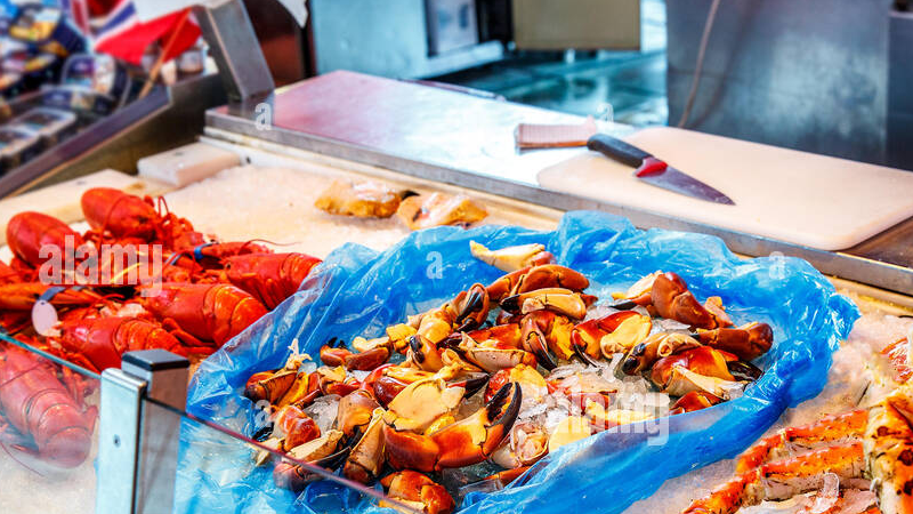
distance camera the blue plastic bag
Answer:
About 1.85m.
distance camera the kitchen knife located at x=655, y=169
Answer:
About 2.50m.
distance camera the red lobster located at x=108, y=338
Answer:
About 2.19m.
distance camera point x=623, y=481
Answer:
About 1.89m.
